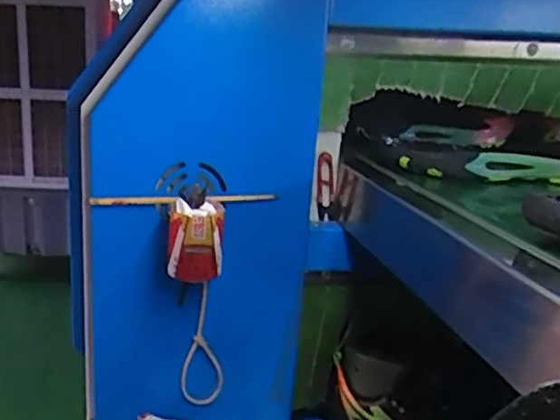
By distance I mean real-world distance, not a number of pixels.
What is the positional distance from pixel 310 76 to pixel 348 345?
387 mm

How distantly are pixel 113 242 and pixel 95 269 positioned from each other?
4.9 centimetres

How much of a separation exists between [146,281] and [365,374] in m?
0.34

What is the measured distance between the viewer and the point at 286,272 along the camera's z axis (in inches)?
32.49

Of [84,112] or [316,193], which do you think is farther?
[316,193]

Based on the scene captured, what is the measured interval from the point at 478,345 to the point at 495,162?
0.34m

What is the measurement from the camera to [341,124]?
2.718 feet

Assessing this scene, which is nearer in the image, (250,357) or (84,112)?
(84,112)

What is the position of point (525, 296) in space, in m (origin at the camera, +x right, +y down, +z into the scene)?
(0.166, 0.060, 0.449)

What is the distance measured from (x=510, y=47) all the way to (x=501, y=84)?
6.6 centimetres

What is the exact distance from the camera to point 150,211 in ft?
2.48

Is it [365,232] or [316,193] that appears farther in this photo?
[316,193]

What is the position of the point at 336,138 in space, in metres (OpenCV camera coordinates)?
(0.072, -0.093, 0.833)

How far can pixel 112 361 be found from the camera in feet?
2.70

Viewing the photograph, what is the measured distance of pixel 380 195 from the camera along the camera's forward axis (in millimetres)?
705

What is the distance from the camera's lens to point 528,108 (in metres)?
0.93

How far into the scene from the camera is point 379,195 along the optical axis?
0.71m

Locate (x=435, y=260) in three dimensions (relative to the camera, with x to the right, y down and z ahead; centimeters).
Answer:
(13.4, 4.5, 56.3)

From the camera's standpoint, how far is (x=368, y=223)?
0.75 m

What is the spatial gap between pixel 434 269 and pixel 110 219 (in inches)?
15.78

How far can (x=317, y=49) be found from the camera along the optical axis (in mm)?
770
